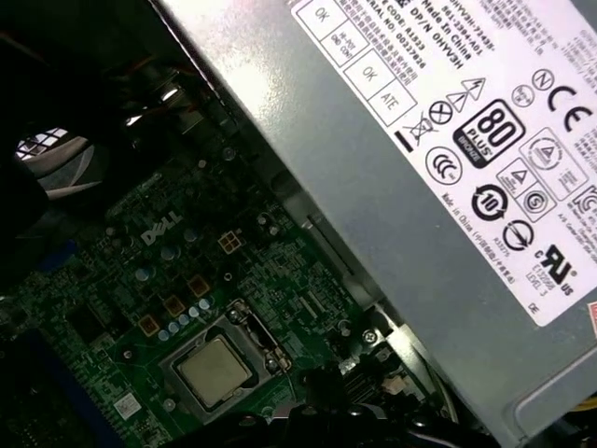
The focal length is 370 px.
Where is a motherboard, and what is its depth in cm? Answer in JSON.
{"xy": [189, 307], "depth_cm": 21.2}
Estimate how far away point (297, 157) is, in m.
0.07
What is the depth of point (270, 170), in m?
0.22
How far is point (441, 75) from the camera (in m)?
0.07
